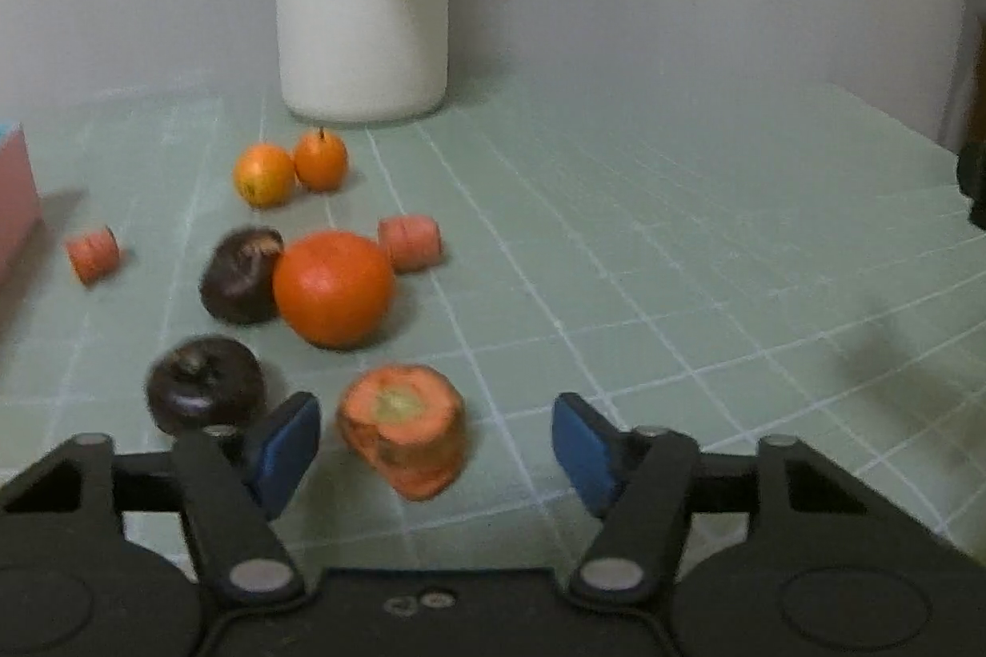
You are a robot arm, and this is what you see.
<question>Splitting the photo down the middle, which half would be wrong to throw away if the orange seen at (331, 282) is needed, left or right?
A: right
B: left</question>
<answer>B: left</answer>
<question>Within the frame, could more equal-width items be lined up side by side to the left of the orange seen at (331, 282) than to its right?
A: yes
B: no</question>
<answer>B: no</answer>
